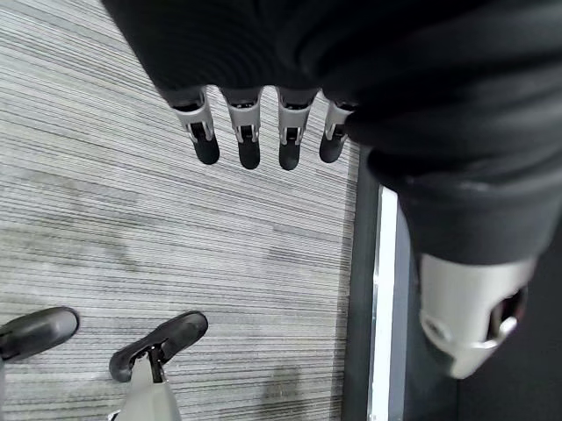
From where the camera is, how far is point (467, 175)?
4.8 cm

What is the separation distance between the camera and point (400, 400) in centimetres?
69.1

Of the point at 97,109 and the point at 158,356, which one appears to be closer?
the point at 158,356

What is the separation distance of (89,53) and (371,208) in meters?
0.734

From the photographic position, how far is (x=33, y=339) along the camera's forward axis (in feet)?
1.448

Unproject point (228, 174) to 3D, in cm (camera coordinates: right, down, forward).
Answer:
(-14.4, -12.8, 67.8)

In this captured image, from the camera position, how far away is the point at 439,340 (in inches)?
3.61

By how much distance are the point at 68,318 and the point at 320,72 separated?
62.1cm

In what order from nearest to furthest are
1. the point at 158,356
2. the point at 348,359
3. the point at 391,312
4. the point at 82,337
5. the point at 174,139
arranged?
1. the point at 158,356
2. the point at 82,337
3. the point at 174,139
4. the point at 391,312
5. the point at 348,359

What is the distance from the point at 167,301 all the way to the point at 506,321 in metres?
0.618

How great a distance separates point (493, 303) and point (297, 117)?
10.2cm

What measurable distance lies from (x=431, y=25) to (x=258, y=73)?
50mm

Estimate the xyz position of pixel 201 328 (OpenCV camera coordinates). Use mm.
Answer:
(-188, 225, 604)

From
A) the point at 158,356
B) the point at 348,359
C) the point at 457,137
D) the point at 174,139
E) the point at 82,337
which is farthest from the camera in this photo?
the point at 348,359

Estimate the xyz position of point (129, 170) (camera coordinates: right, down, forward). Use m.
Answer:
(-0.329, -0.116, 0.577)

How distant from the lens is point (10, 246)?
48.1cm

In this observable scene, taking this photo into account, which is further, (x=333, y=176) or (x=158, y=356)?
(x=333, y=176)

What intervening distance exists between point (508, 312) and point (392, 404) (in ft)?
2.465

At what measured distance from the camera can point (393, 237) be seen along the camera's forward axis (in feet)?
2.331

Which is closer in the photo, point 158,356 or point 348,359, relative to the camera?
point 158,356

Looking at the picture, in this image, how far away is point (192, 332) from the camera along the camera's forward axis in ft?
1.902

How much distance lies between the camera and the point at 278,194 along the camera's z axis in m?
0.740

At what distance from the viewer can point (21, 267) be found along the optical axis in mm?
486
